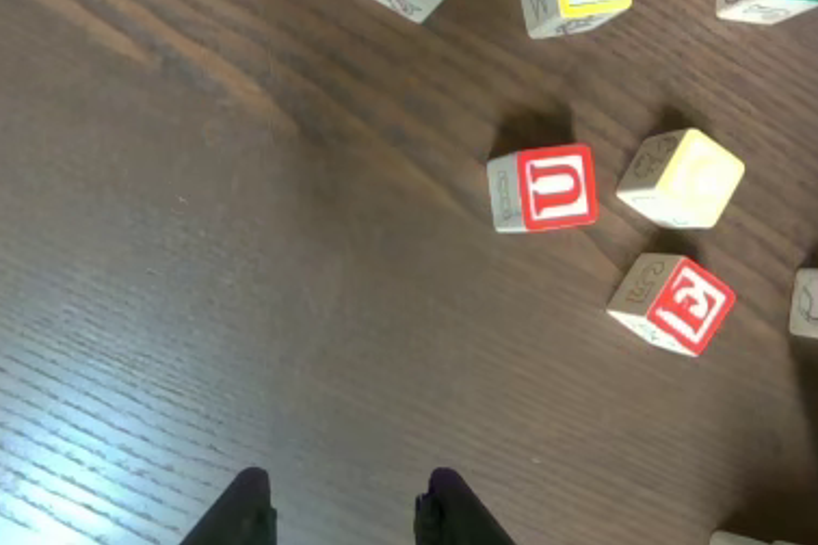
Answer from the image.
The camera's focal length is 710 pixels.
If the photo were rotated 180 degrees, which side would the yellow-faced cube @ column 684, row 174 end up on, right or left?
left
Drag the yellow-faced cube @ column 684, row 174 horizontally toward the nearest side edge of the frame. Which of its sides is at the front, right or left?
right
